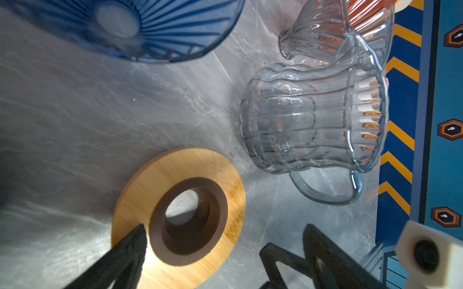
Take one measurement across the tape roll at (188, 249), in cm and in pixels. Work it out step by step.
Physical size ≈ 9.9 cm
Edge pixels: (113, 218), (243, 218)
Apparent size = 243 − 113 = 130 px
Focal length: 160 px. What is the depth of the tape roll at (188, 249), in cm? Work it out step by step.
Distance from the camera = focal length × physical size / apparent size = 160 × 9.9 / 130 = 12.2 cm
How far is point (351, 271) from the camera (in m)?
0.06
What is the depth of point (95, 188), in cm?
10.9
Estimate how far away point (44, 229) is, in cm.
9.7
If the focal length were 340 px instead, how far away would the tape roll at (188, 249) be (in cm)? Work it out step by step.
Distance from the camera = focal length × physical size / apparent size = 340 × 9.9 / 130 = 25.9 cm
